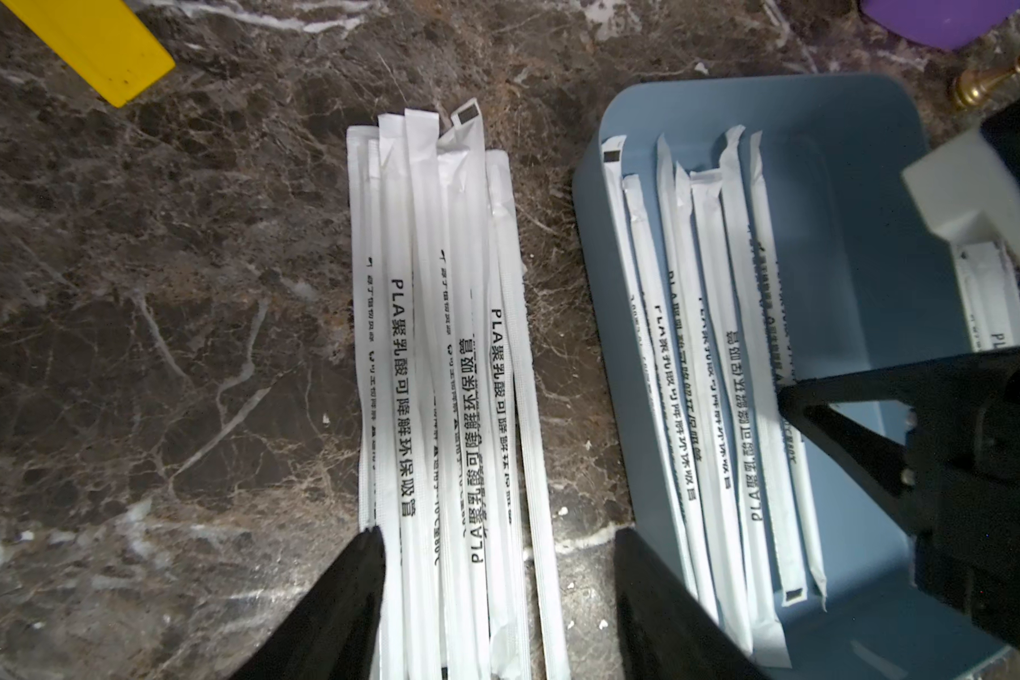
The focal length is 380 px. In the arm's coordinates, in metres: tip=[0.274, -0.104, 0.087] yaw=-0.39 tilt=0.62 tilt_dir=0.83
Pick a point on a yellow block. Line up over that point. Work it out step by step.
Yellow block: pixel (93, 32)
Where the gripper would land: (451, 475)
Offset right in the image: about -0.134 m
Offset up in the image: about 0.158 m
Image right, in the arm's axes = (cos(yaw), sin(yaw)) = (cos(-0.39), sin(-0.39)) = (0.925, -0.380)
Image up, in the arm's axes = (-sin(yaw), cos(yaw)) = (0.380, 0.925)
Move = offset right * image right + offset up * image up = -0.134 * (0.925, -0.380) + 0.158 * (0.380, 0.925) = (-0.064, 0.197) m
Goal = tip + move = (0.274, -0.104) + (-0.064, 0.197) = (0.210, 0.093) m
Length of the move = sqrt((-0.064)^2 + 0.197^2) = 0.207 m
Lined up already (within 0.02 m)? 0.207 >= 0.02, so no
